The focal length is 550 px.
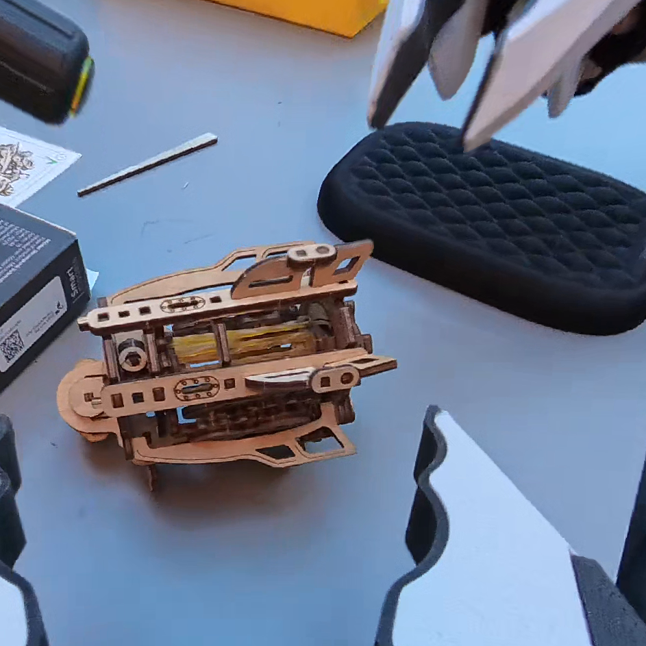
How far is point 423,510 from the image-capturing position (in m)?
0.100

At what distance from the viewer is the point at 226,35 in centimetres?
51.4

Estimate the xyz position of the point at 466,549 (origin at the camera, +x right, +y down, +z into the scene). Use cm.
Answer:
(2.2, 3.6, 8.6)

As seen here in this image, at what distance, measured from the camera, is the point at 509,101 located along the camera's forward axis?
0.624 feet

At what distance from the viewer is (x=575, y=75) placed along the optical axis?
0.226 metres

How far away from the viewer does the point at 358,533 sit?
0.201 metres

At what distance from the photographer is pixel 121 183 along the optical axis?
344 millimetres

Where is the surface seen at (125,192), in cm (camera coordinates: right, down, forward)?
(-12.0, -7.3, 33.8)

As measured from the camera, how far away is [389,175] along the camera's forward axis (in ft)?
1.159

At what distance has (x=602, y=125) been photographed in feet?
1.552

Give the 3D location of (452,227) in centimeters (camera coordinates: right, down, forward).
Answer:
(6.1, -4.2, 32.2)

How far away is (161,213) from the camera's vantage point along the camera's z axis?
0.329m
